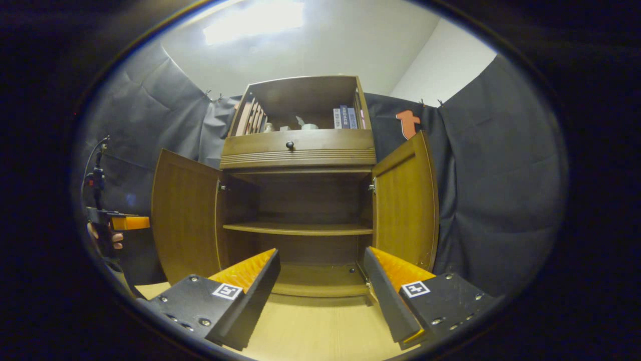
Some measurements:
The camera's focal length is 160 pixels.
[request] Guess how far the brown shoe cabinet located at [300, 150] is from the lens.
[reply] 46.6cm
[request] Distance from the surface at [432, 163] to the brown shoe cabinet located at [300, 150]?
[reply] 36.0cm
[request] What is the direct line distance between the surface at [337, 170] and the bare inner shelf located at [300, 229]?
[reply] 24.3cm
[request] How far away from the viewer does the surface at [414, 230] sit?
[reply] 24.1cm
